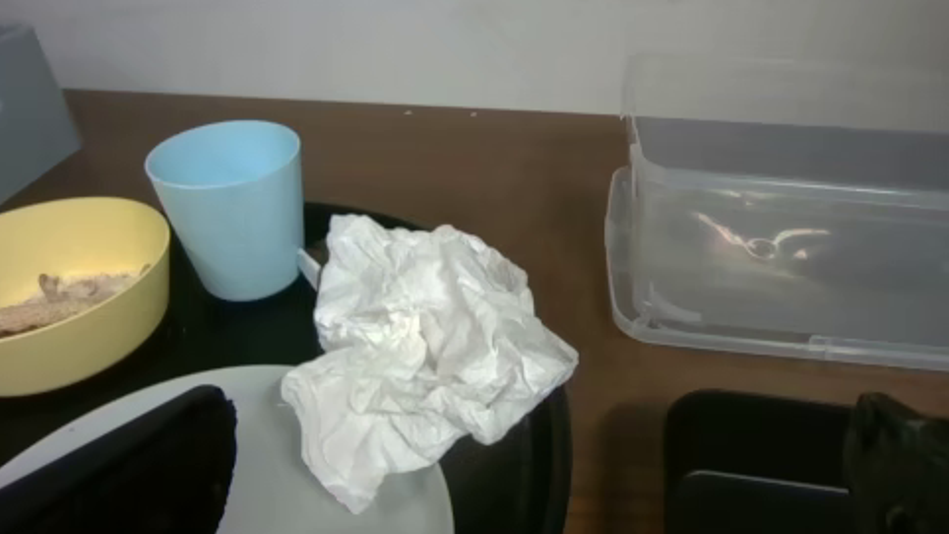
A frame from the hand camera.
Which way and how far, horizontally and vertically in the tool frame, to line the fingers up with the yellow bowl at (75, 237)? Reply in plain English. The alignment correction needed for the yellow bowl at (75, 237) in gripper coordinates is 26.5 centimeters left and 10.6 centimeters down.
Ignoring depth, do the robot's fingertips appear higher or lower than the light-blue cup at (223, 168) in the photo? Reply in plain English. The robot's fingertips are lower in the photo.
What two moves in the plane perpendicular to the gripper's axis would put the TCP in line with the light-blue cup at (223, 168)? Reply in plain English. To center the light-blue cup at (223, 168) on the tool axis, the gripper moves 18.5 centimeters left and 7.4 centimeters down.
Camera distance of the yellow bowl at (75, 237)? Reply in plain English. The range from the camera to the yellow bowl at (75, 237) is 36.3 centimeters.
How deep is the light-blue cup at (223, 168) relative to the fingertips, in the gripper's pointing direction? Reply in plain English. The approach-axis offset between the TCP and the light-blue cup at (223, 168) is 27.1 centimeters.
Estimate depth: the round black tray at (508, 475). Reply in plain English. From the viewpoint of this photo, the round black tray at (508, 475) is 26.6 centimeters away.
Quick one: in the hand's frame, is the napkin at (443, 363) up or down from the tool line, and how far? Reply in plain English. The up/down offset of the napkin at (443, 363) from the tool axis, in gripper coordinates, is 10.9 centimeters down.
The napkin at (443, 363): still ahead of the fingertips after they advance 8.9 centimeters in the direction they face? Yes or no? Yes
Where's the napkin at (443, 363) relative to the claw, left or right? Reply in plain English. With the gripper as reference, the napkin at (443, 363) sits to the left.
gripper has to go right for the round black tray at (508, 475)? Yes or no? No
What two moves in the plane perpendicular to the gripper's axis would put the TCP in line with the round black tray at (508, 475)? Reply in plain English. To center the round black tray at (508, 475) on the tool axis, the gripper moves 1.2 centimeters left and 14.9 centimeters down.
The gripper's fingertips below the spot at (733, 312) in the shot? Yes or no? Yes.
